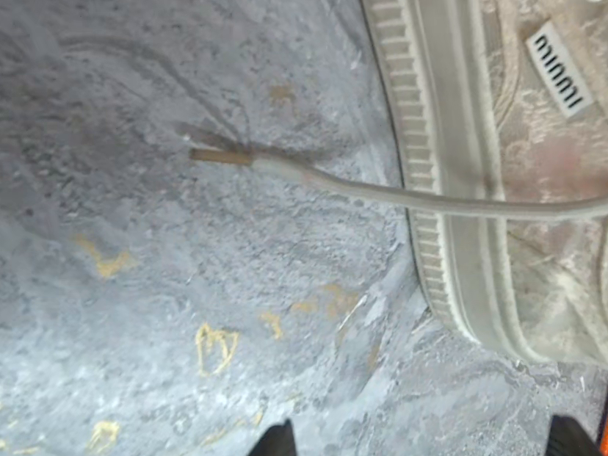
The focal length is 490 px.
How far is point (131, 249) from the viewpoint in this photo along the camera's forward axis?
145mm

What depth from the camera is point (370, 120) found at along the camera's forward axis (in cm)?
16.7

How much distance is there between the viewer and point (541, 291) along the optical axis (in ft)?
0.486

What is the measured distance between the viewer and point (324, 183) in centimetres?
16.4

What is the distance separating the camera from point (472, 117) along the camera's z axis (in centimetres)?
13.1

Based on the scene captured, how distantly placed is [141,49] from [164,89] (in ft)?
0.034

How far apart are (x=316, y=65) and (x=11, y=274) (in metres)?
0.090

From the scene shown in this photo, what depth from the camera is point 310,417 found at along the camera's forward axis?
19.0 centimetres

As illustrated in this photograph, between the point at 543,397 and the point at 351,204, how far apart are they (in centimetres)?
18.3

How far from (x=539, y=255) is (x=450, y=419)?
116mm

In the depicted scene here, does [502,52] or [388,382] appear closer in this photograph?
[502,52]

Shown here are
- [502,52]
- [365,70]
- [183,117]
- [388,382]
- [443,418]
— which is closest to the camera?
[502,52]

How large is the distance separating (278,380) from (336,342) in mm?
23

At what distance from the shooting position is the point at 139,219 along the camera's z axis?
14.3cm

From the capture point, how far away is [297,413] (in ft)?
0.613

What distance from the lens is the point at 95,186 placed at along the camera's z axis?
0.448 feet

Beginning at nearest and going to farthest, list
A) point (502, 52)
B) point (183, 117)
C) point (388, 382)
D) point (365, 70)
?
point (502, 52)
point (183, 117)
point (365, 70)
point (388, 382)

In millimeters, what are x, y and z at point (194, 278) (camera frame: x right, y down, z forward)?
(-29, 13, 155)

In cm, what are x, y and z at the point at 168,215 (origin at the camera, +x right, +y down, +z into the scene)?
(-3.5, -0.4, 14.6)

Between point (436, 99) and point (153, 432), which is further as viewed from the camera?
point (153, 432)

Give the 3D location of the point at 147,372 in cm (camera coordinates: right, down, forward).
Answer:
(-4.1, 3.6, 15.7)
